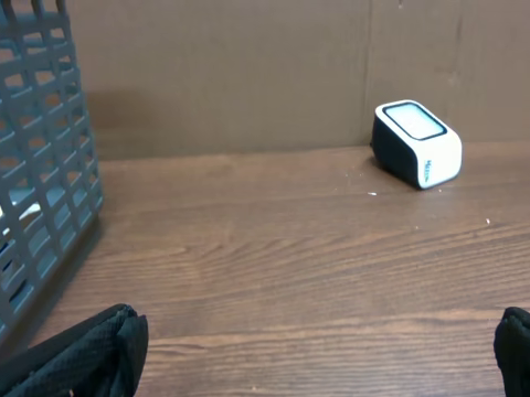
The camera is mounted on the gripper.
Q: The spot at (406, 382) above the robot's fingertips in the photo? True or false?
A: False
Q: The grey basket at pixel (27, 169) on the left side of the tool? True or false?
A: True
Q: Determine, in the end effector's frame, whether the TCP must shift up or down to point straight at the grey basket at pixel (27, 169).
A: Down
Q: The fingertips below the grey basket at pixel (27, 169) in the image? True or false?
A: True
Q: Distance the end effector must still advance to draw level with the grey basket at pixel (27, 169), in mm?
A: 173 mm
